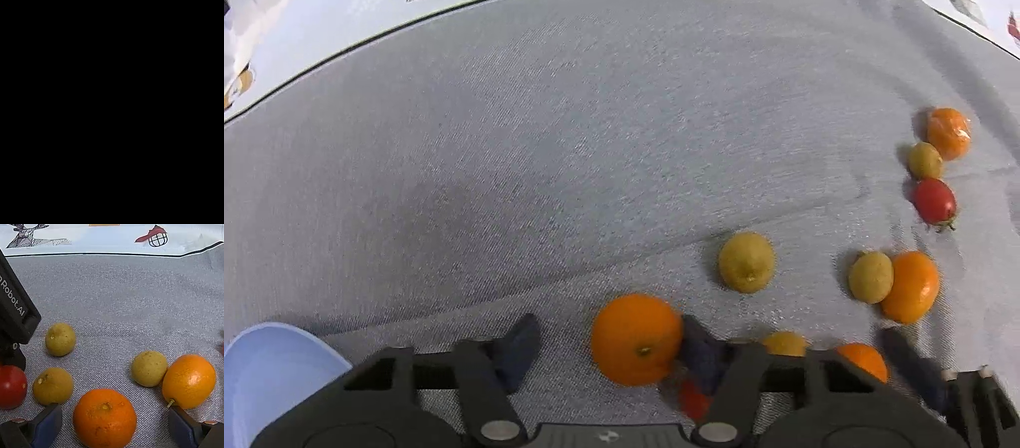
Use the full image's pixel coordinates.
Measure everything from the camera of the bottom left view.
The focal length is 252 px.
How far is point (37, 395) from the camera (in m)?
0.15
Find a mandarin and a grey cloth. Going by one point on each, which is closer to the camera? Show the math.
Mandarin: at (105, 420), depth ≈ 12.7 cm
Grey cloth: at (152, 287), depth ≈ 27.1 cm
Depths: 12.7 < 27.1
Closer: mandarin
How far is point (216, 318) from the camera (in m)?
0.23
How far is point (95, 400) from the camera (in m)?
0.14
